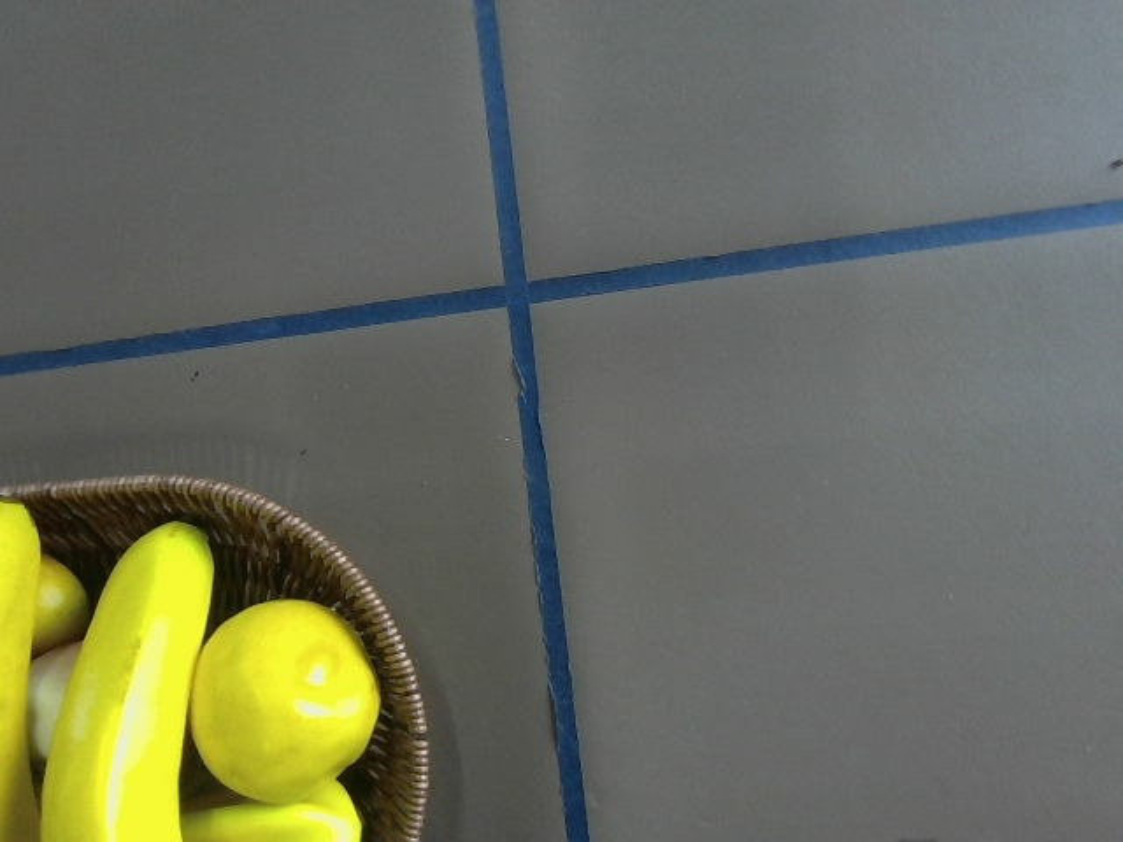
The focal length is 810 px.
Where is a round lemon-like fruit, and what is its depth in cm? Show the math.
Location: (283, 699)
Endpoints: (230, 620), (330, 779)
Span in pixels = √((330 - 230)² + (779 - 620)²) = 188 px
Actual span ≈ 7.3 cm
Distance from the camera = focal length × actual span / span in pixels = 810 × 7.3 / 188 = 31.5 cm
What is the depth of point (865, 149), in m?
0.35
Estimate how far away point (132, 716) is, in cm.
28.9
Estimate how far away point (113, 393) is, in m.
0.39
